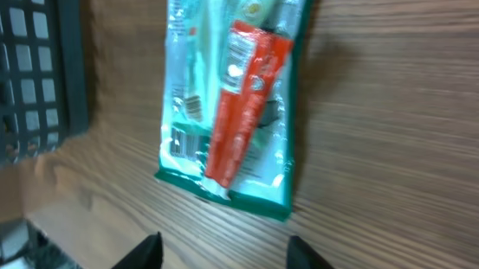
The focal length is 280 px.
The along-axis distance from the fingertips to the barcode at pixel (241, 45) works out to 8.5 centimetres.
The distance from the fingertips to the package at pixel (204, 12) is 14.6 centimetres.
The side offset from the fingertips to the barcode at pixel (241, 45) works out to 0.8 centimetres to the right.
In the wrist camera frame, the gripper points at the barcode at pixel (241, 45) by going up.
